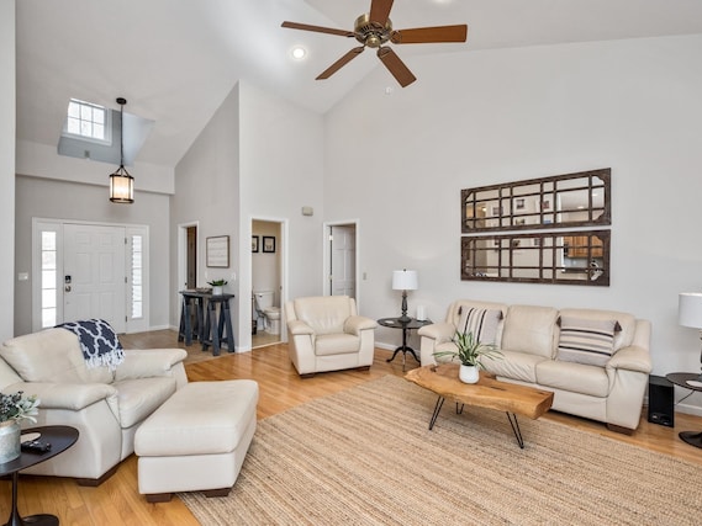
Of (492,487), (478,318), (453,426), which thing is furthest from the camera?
(478,318)

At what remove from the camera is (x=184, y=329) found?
5.85 metres

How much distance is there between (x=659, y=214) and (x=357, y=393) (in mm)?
3269

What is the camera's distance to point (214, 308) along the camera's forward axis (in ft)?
17.3

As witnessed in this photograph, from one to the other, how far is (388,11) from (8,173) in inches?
133

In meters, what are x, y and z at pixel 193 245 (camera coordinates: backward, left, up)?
(-6.94, 2.98, 0.33)

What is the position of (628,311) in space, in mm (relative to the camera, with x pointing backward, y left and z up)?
(-3348, -2649, -459)

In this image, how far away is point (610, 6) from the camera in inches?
113

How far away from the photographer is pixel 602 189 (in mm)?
3461

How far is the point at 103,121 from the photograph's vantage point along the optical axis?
6222 millimetres

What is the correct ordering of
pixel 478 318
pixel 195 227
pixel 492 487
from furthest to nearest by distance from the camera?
pixel 195 227 → pixel 478 318 → pixel 492 487

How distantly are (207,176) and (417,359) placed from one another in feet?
14.3

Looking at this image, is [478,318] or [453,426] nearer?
[453,426]

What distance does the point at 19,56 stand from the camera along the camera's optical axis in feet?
14.5

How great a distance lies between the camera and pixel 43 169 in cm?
559

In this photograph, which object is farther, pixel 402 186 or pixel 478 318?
pixel 402 186

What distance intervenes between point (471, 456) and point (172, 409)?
1952 mm

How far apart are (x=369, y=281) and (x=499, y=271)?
6.61 ft

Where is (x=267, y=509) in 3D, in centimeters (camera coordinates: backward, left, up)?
(-195, 45, -133)

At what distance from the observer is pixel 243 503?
2006mm

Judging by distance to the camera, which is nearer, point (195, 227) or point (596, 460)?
point (596, 460)

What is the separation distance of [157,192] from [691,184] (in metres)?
7.53

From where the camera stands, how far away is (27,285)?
5633mm
